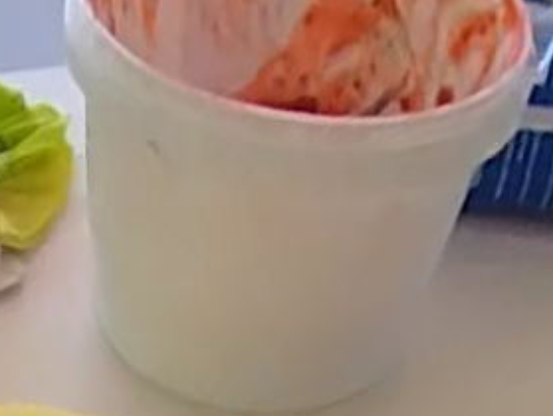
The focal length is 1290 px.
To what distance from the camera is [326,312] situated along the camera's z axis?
0.616 m

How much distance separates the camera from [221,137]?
50.9 cm

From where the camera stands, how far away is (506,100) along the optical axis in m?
0.553

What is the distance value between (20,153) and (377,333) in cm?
24.6

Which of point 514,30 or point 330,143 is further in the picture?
point 514,30

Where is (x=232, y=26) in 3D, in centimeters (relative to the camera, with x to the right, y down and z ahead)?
(-2.4, -10.0, 71.1)

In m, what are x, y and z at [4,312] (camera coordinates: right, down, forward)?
(-0.145, 0.056, 0.680)

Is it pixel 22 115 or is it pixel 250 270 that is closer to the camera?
pixel 250 270

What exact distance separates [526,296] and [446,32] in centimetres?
16.8

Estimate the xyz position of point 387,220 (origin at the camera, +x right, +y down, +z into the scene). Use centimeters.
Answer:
(4.8, 0.6, 57.1)

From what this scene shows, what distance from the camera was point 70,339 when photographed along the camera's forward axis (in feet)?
2.197

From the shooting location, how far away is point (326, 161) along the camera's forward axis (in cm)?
52.9

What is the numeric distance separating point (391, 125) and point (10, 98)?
1.074ft

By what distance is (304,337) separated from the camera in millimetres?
630

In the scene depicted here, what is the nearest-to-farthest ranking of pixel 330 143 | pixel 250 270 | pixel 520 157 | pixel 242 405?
1. pixel 330 143
2. pixel 250 270
3. pixel 242 405
4. pixel 520 157

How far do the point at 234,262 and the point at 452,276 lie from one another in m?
0.166

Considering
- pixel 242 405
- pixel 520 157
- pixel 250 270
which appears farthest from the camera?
pixel 520 157

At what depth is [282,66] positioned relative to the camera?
0.739 metres

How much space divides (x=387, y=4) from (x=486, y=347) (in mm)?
191

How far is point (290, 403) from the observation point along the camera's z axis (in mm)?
663

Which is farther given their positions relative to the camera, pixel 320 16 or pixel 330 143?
pixel 320 16

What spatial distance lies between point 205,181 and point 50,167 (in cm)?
23.8

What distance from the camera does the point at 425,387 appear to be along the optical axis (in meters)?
0.675
